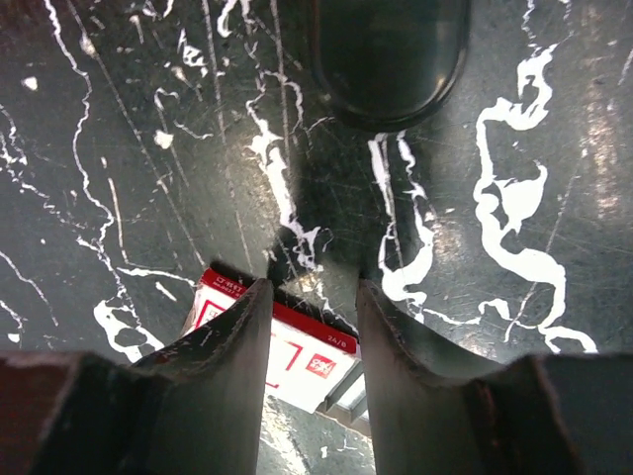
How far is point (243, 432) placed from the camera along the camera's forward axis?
90 mm

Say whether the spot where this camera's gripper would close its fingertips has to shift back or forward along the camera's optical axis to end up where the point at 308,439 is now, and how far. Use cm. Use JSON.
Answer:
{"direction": "forward", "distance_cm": 4.5}

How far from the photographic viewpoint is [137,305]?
170mm

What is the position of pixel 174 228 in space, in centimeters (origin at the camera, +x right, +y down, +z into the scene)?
(-5.7, -0.5, 15.0)

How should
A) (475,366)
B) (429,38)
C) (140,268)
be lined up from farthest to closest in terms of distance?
1. (140,268)
2. (429,38)
3. (475,366)

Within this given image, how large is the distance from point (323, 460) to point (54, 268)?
0.521 ft

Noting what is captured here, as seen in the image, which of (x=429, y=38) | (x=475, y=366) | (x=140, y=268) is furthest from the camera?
(x=140, y=268)

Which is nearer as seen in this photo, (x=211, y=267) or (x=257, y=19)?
(x=257, y=19)

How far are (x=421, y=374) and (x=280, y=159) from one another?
0.301 feet

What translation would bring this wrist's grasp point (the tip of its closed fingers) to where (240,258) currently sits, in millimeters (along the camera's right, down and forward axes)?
(-30, -13, 3)

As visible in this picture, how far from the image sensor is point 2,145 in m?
0.144

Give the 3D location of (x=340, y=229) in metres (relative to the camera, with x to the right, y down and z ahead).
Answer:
(0.007, -0.005, 0.142)

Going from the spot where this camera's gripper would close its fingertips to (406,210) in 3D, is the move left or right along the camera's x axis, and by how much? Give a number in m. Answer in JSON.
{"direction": "right", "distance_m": 0.032}

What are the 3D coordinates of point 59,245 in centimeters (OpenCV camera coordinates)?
(-10.9, 0.2, 16.1)

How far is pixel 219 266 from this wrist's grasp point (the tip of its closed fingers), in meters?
0.041

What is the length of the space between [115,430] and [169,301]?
0.133 m

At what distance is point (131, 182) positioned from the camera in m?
0.144

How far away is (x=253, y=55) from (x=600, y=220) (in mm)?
127

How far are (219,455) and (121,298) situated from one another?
0.396ft

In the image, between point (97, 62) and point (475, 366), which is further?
point (97, 62)

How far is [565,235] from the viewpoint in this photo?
0.437 feet

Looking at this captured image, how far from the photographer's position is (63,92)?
0.133 m

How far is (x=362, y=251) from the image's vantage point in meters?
0.145

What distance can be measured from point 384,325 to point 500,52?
8.6 cm

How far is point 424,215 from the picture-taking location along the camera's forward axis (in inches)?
5.36

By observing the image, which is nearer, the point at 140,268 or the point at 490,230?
the point at 490,230

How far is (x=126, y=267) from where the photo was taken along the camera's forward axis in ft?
0.529
